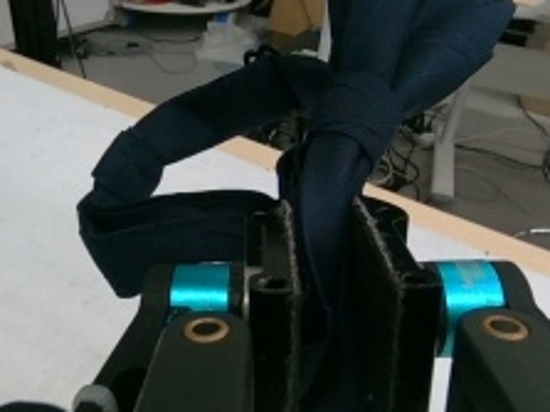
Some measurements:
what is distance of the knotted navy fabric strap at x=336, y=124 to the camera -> Somewhere near 0.11 m.
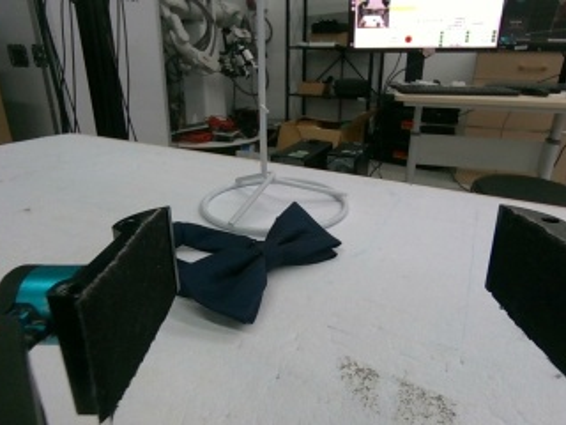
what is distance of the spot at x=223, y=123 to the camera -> Somewhere near 3.02 m.
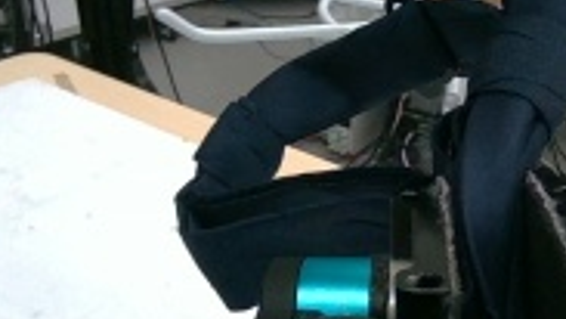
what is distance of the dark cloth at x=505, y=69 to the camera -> Somewhere near 0.11 m.
